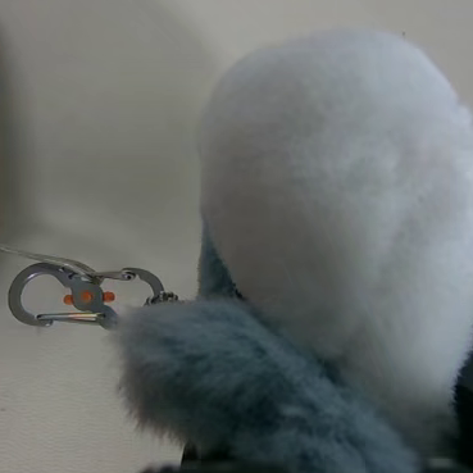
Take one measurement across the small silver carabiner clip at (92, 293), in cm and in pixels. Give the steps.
Physical size ≈ 1.5 cm
Edges: (91, 323), (93, 271)
Size in the image = √((93 - 91)² + (323 - 271)²) = 52 px
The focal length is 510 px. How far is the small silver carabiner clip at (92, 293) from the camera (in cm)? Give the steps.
Distance from the camera = focal length × physical size / size in the image = 510 × 1.5 / 52 = 14.7 cm
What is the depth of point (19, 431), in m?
0.142
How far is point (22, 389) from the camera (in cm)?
14.5
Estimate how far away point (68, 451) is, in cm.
14.8
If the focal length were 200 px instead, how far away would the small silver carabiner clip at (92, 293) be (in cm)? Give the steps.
Distance from the camera = focal length × physical size / size in the image = 200 × 1.5 / 52 = 5.8 cm
